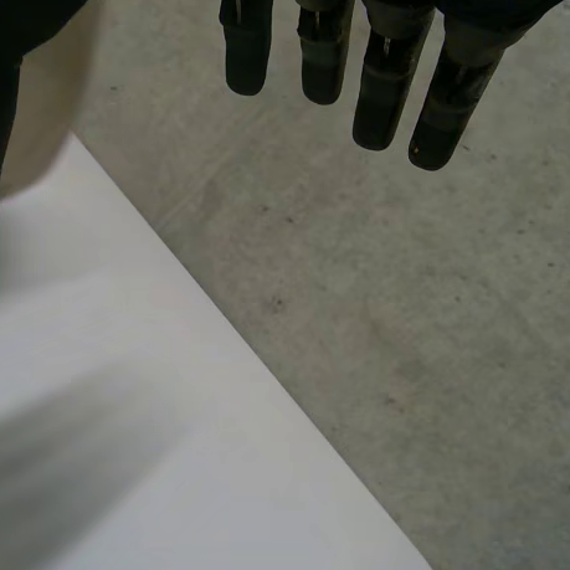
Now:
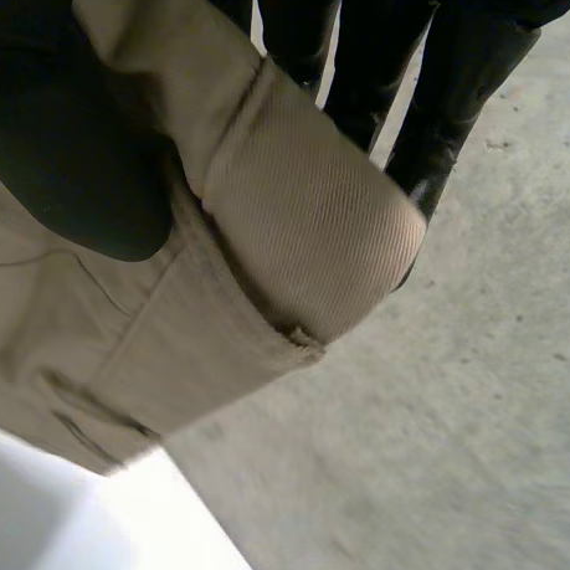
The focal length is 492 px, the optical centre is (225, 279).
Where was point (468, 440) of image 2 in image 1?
[519, 305]
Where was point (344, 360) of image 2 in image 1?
[401, 235]
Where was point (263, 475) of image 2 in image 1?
[322, 341]
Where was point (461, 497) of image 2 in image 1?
[507, 356]
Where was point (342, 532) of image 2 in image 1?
[394, 389]
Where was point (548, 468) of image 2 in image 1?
out of view
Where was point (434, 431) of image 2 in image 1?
[485, 298]
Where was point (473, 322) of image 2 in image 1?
[532, 194]
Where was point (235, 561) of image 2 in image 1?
[297, 415]
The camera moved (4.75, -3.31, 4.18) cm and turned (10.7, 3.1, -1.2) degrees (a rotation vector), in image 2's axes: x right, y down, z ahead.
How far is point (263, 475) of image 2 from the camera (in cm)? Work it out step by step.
Match in image 1: (322, 341)
Lens distortion: small
With the camera's turn undone = (322, 341) rotated by (-10.7, -3.1, 1.2) degrees = (296, 439)
Shift in y = 439 - 475 = -36 px
Pixels from centre = 439 - 279 = 160 px
Depth = (focal length * move down - pixels from centre * move ahead) / shift = (492 * (-3.31) - 160 * 4.18) / (-36) = (-1628.52 - 668.8) / (-36) = -2297.32 / (-36) = 63.8 cm
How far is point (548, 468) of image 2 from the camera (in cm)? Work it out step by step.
Match in image 1: out of view, so can't triangulate
Depth by eye: about 53.3 cm
